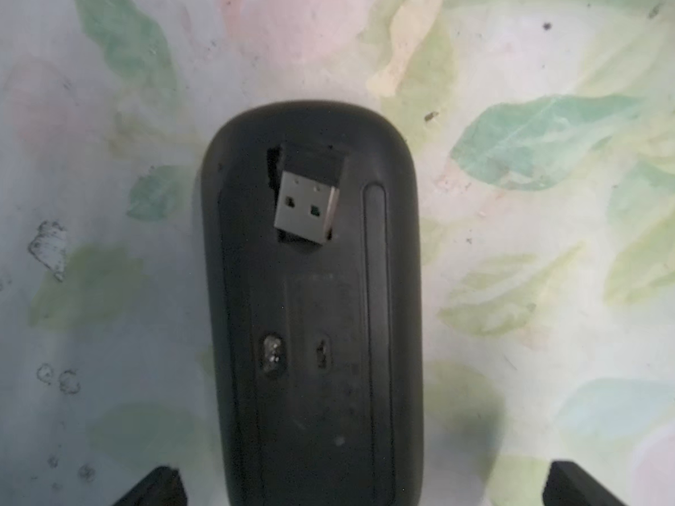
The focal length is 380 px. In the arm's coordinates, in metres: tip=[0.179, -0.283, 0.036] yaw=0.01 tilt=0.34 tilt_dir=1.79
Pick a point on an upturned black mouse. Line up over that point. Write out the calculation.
Upturned black mouse: pixel (315, 360)
Going straight down, the gripper lands at: (365, 467)
Error right in the image ~ -0.013 m
Error up in the image ~ 0.026 m
Image right, in the arm's axes = (cos(yaw), sin(yaw)) = (cos(0.01), sin(0.01)) = (1.000, 0.010)
Image up, in the arm's axes = (-sin(yaw), cos(yaw)) = (-0.010, 1.000)
Move = error right * image right + error up * image up = -0.013 * (1.000, 0.010) + 0.026 * (-0.010, 1.000) = (-0.013, 0.026) m
Target = tip + move = (0.179, -0.283) + (-0.013, 0.026) = (0.166, -0.257) m
Length of the move = sqrt((-0.013)**2 + 0.026**2) = 0.029 m
Already lined up (within 0.02 m)? 0.029 >= 0.02, so no
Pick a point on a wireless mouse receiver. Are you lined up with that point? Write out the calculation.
Wireless mouse receiver: pixel (306, 207)
Going straight down, the gripper lands at: (365, 467)
Error right in the image ~ -0.013 m
Error up in the image ~ 0.060 m
Image right, in the arm's axes = (cos(yaw), sin(yaw)) = (cos(0.01), sin(0.01)) = (1.000, 0.010)
Image up, in the arm's axes = (-sin(yaw), cos(yaw)) = (-0.010, 1.000)
Move = error right * image right + error up * image up = -0.013 * (1.000, 0.010) + 0.060 * (-0.010, 1.000) = (-0.014, 0.060) m
Target = tip + move = (0.179, -0.283) + (-0.014, 0.060) = (0.165, -0.223) m
Length of the move = sqrt((-0.014)**2 + 0.060**2) = 0.062 m
Lined up (within 0.02 m)? 0.062 >= 0.02, so no
